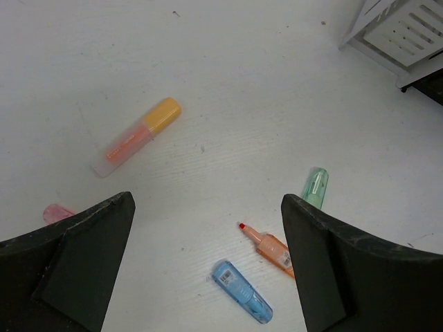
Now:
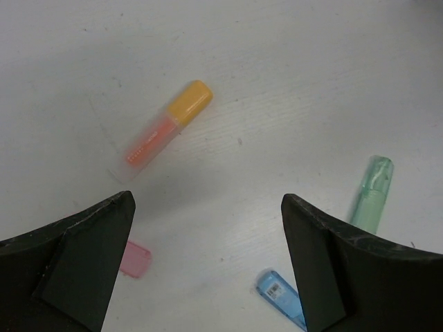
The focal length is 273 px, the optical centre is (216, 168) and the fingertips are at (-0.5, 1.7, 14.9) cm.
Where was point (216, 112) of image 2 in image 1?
[184, 124]
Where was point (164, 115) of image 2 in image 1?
[140, 123]
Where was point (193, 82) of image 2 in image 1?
[166, 99]
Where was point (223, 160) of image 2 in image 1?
[188, 164]
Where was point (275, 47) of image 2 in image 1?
[234, 77]
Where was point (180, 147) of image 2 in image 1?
[152, 150]
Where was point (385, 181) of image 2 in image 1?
[321, 188]
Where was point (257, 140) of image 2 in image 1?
[216, 149]
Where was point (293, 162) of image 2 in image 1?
[247, 169]
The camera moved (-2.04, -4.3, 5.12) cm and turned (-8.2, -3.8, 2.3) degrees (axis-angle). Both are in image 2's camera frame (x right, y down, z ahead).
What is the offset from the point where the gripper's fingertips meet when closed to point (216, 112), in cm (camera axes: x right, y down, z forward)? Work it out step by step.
Match in image 1: (184, 124)
Lens distortion: small
With the camera's turn undone = (184, 124) rotated by (8.2, 3.8, -2.3) degrees = (199, 84)
Shift in y = 84 - 112 = -28 px
Pixels from centre = 84 - 168 = -84 px
Depth = (focal length * move down - pixels from centre * move ahead) / shift = (273 * (-4.3) - (-84) * 5.12) / (-28) = (-1173.9 - (-430.08)) / (-28) = -743.82 / (-28) = 26.6 cm
Right of the camera = (x - centre x) * depth / focal length = (216 - 216) * 26.6 / 273 = 0.0 cm
Down from the camera = (y - centre y) * depth / focal length = (112 - 168) * 26.6 / 273 = -5.5 cm
Offset = (right, down, depth) - fingertips = (0.0, -5.5, 26.6) - (-0.5, 1.7, 14.9) = (0.5, -7.2, 11.7) cm
Between the fingers? no
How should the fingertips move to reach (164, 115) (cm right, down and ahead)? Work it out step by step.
Match in image 1: (140, 123)
Lens distortion: small
With the camera's turn undone = (140, 123) rotated by (8.2, 3.8, -2.3) degrees = (154, 86)
Shift in y = 86 - 115 = -29 px
Pixels from centre = 86 - 168 = -82 px
Depth = (focal length * move down - pixels from centre * move ahead) / shift = (273 * (-4.3) - (-82) * 5.12) / (-29) = (-1173.9 - (-419.84)) / (-29) = -754.06 / (-29) = 26.0 cm
Right of the camera = (x - centre x) * depth / focal length = (164 - 216) * 26.0 / 273 = -5.0 cm
Down from the camera = (y - centre y) * depth / focal length = (115 - 168) * 26.0 / 273 = -5.0 cm
Offset = (right, down, depth) - fingertips = (-5.0, -5.0, 26.0) - (-0.5, 1.7, 14.9) = (-4.5, -6.7, 11.1) cm
Between the fingers? no
